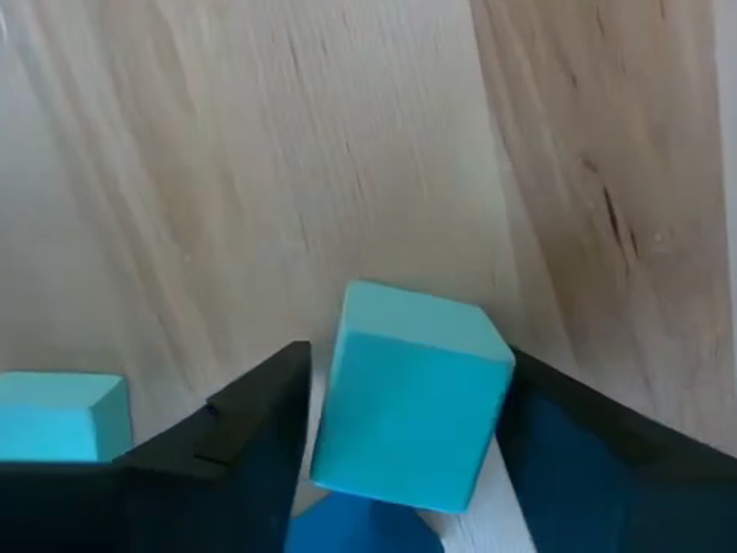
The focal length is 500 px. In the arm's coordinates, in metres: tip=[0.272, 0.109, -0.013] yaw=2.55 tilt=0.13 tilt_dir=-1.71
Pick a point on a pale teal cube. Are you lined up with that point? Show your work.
Pale teal cube: at (412, 400)
Where the gripper would land: (407, 368)
Offset right in the image ~ 0.000 m
Offset up in the image ~ 0.006 m, ignoring height (the point only appears below the landing spot because of the viewpoint)
Image right, in the arm's axes = (cos(yaw), sin(yaw)) = (cos(2.55), sin(2.55)) = (-0.830, 0.558)
Image up, in the arm's axes = (-sin(yaw), cos(yaw)) = (-0.558, -0.830)
Move = offset right * image right + offset up * image up = 0.000 * (-0.830, 0.558) + 0.006 * (-0.558, -0.830) = (-0.003, -0.005) m
Goal = tip + move = (0.272, 0.109) + (-0.003, -0.005) = (0.269, 0.104) m
Distance to move = sqrt((-0.003)**2 + (-0.005)**2) = 0.006 m
Lined up (within 0.02 m)? 0.006 < 0.02, so yes
